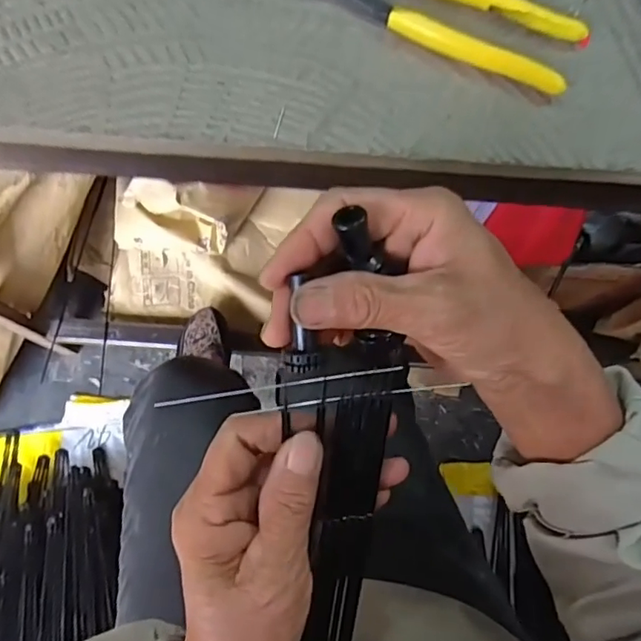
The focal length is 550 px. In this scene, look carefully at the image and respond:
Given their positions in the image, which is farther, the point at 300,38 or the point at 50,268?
the point at 50,268

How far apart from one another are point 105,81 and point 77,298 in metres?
0.910

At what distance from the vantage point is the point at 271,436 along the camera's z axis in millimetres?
219

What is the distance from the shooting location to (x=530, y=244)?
73.5 cm

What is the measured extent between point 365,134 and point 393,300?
146 millimetres

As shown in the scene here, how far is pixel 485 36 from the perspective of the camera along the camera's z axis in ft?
1.094

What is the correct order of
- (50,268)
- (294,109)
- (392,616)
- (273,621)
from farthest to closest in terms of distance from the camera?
(50,268), (392,616), (294,109), (273,621)

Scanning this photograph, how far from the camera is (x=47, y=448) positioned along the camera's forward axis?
1017 millimetres

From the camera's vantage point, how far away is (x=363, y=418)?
217 mm

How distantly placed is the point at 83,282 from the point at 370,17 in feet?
3.166

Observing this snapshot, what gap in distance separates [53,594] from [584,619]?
0.849 metres

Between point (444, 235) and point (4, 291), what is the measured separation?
0.872 m

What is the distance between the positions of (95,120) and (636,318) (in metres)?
0.964

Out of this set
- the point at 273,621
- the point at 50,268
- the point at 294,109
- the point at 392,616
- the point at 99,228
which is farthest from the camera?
the point at 99,228

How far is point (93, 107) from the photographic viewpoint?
31.1 cm

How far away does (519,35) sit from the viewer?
333 mm

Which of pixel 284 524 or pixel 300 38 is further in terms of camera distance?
pixel 300 38

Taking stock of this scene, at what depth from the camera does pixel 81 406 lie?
1.082m

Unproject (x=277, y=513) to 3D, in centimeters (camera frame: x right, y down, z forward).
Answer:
(-1.6, 7.3, 20.6)

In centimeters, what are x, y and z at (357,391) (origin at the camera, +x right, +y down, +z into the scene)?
(1.4, 2.7, 21.0)

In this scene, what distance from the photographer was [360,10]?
334 millimetres

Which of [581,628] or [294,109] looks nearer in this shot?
[581,628]

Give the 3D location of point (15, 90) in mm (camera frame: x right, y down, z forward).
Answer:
(-170, -127, 315)
